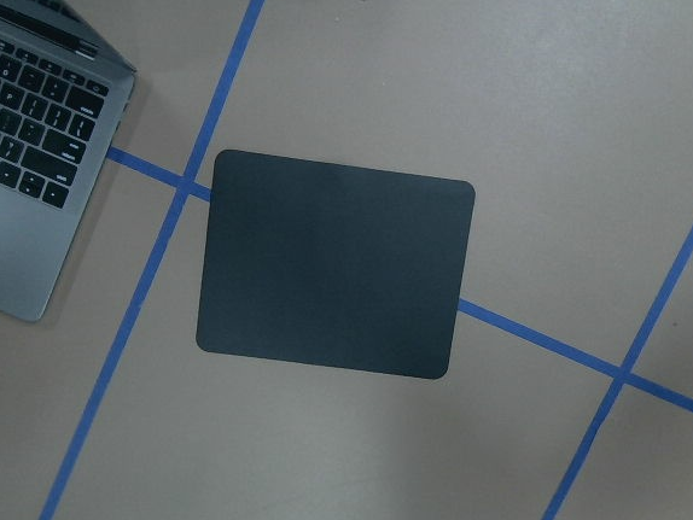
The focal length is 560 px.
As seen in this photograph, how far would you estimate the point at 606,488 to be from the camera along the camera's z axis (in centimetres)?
47.9

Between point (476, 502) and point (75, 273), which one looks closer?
point (75, 273)

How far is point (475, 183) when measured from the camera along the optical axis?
448mm

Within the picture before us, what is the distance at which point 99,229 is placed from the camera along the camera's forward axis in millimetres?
443

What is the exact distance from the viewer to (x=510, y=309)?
460 millimetres

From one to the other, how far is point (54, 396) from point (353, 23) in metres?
0.39

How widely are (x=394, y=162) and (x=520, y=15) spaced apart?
14.9 cm

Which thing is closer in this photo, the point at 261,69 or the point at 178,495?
the point at 261,69

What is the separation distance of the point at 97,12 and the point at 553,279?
16.38 inches

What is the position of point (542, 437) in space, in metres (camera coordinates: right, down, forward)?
(0.167, 0.151, 0.472)

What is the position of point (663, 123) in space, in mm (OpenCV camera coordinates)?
(254, -109, 447)

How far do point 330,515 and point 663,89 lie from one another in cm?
44.5

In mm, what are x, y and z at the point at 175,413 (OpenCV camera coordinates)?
(-142, 128, 461)

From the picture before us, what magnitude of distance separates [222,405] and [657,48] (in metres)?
0.45

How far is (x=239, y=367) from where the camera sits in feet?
1.50

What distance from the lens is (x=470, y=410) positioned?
46.8 centimetres

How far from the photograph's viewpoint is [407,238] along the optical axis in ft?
1.48

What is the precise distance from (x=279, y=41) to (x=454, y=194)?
18.2cm

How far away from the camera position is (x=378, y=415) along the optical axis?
0.47 meters

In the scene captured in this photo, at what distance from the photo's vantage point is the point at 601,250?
0.46 m
